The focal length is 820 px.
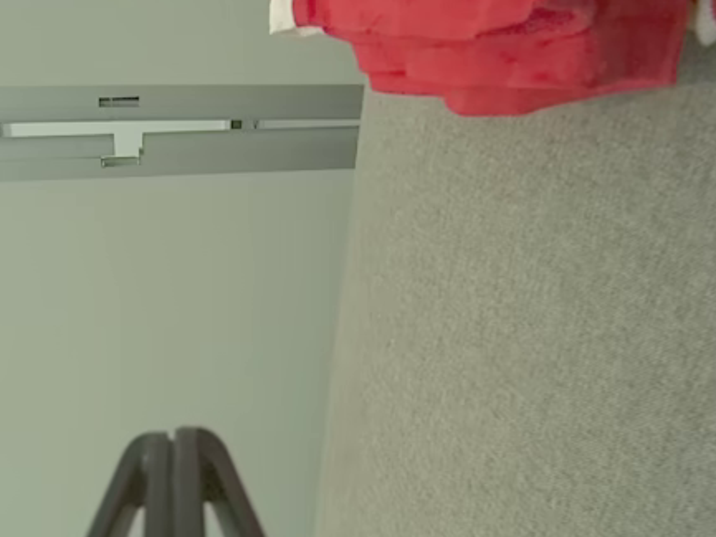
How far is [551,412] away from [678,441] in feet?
0.17

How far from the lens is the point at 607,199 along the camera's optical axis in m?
0.23

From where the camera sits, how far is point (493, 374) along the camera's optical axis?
28.4 centimetres

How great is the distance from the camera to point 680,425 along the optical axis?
0.21m

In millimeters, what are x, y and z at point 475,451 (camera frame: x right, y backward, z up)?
(40, -297, -64)

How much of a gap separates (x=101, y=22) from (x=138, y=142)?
102 millimetres

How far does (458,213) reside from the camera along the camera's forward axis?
31.1 cm

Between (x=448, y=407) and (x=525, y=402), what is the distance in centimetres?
5.3

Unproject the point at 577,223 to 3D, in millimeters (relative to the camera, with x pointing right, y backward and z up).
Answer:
(57, -245, 11)

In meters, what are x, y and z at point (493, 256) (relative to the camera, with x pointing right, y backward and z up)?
(0.042, -0.286, 0.003)

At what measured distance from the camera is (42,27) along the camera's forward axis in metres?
0.67

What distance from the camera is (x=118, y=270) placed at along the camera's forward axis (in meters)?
0.75

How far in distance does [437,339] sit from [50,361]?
54.2cm

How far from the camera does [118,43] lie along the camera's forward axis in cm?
69.1

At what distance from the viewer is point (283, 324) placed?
32.42 inches

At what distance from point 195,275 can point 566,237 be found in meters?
0.57

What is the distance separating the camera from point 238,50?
2.375 feet

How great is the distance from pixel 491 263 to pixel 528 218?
0.03m
